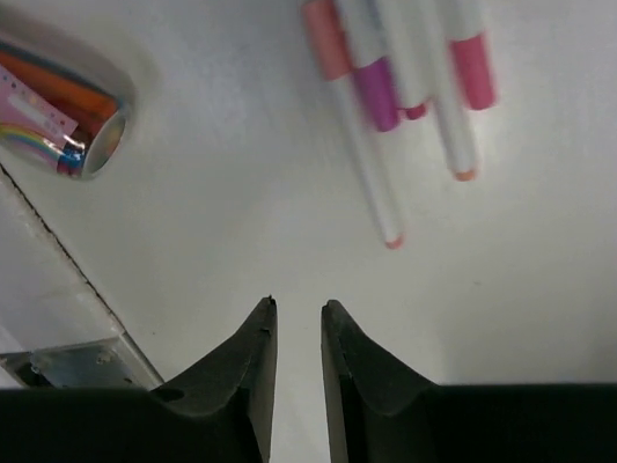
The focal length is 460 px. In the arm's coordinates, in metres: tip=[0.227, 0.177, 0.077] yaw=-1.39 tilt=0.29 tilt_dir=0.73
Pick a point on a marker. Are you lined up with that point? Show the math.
Marker: at (320, 14)
Going straight down, the gripper lands at: (328, 177)
Gap right in the picture ~ -0.005 m
Gap up in the picture ~ 0.074 m
Picture right, in the arm's axes = (cos(yaw), sin(yaw)) = (cos(-1.39), sin(-1.39)) = (0.180, -0.984)
Picture up, in the arm's axes = (-sin(yaw), cos(yaw)) = (0.984, 0.180)
Move = gap right * picture right + gap up * picture up = -0.005 * (0.180, -0.984) + 0.074 * (0.984, 0.180) = (0.072, 0.018) m
Target = tip + move = (0.227, 0.177) + (0.072, 0.018) = (0.299, 0.195) m
Distance to move = sqrt(0.072**2 + 0.018**2) = 0.074 m
Lined up (within 0.02 m)? 0.074 >= 0.02, so no
